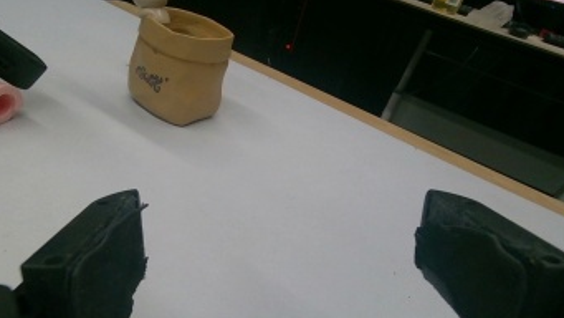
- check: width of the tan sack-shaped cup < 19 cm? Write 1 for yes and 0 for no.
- 1
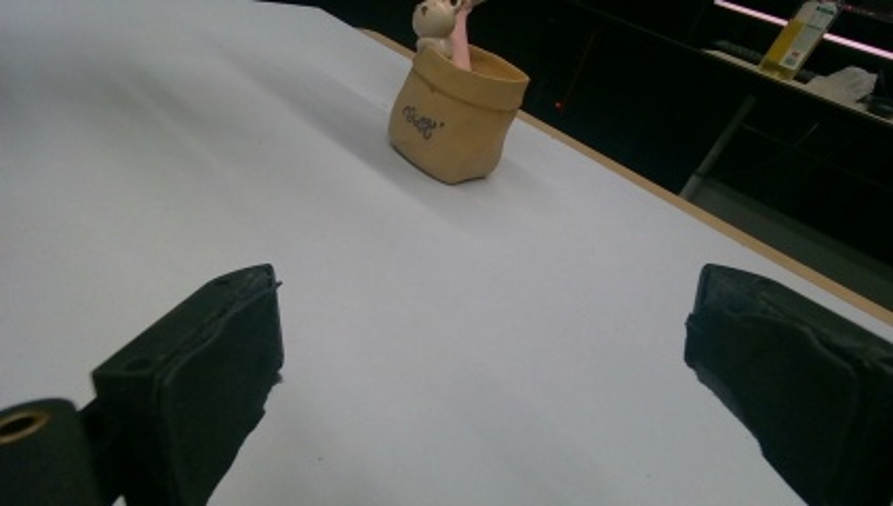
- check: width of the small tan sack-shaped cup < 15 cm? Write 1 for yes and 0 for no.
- 1
